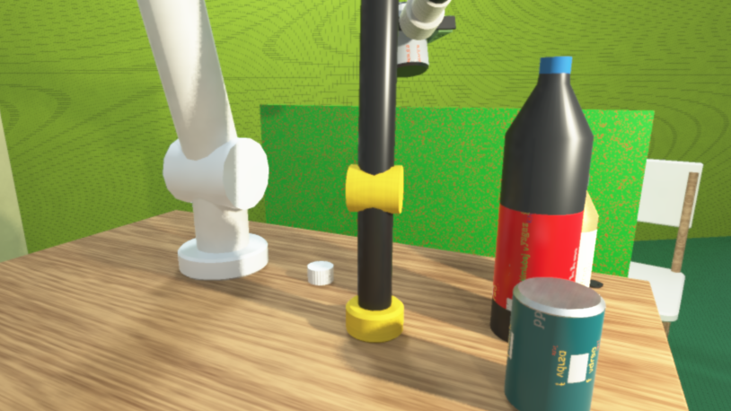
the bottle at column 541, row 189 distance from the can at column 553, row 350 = 17 centimeters.
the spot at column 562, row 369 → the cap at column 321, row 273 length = 37 centimeters.
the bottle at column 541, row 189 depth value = 47 centimeters.
